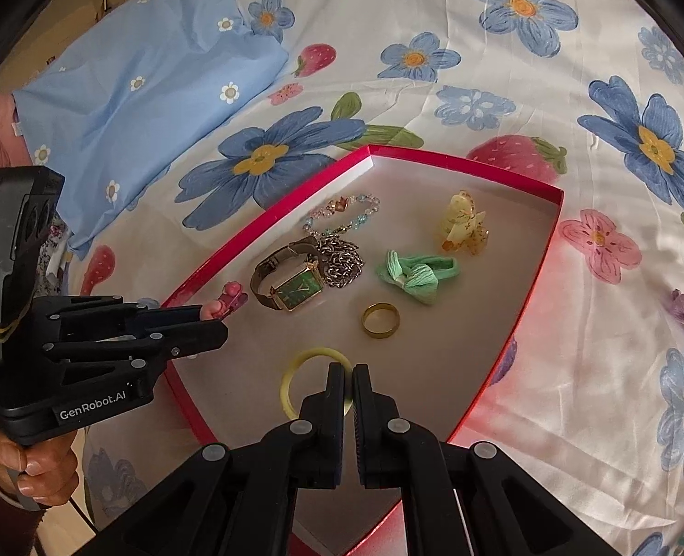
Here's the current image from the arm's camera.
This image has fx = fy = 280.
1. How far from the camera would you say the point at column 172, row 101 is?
16.7 inches
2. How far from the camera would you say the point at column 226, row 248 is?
8.8 inches
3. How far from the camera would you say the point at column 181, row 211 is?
13.1 inches
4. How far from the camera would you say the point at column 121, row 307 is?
5.4 inches
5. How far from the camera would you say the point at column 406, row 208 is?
9.2 inches
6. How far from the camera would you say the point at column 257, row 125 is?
17.2 inches
